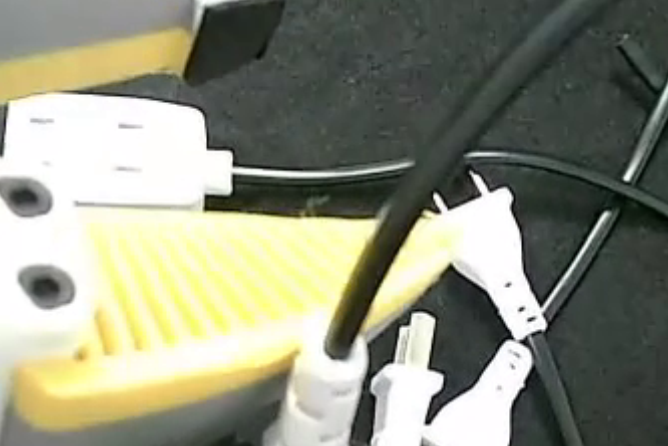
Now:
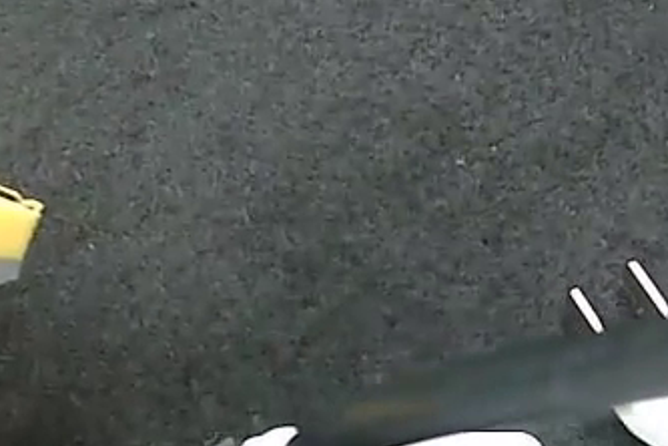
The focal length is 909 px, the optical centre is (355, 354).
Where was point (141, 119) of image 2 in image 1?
hidden
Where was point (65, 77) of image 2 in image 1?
hidden
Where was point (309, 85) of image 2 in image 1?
hidden
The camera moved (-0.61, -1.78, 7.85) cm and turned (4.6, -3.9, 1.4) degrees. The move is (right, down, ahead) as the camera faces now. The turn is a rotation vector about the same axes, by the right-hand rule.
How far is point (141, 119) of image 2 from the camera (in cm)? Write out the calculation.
In image 1: hidden, so can't triangulate
Depth by eye ~ 18.6 cm
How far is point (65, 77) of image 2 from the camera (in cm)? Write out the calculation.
In image 1: hidden, so can't triangulate
Depth by eye ~ 18.9 cm
